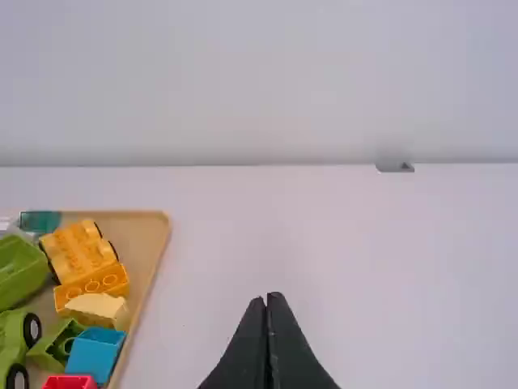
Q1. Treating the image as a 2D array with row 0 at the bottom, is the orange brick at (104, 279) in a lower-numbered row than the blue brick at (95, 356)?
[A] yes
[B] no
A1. [B] no

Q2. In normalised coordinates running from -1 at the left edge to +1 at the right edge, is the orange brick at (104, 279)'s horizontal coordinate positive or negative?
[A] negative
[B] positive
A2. [A] negative

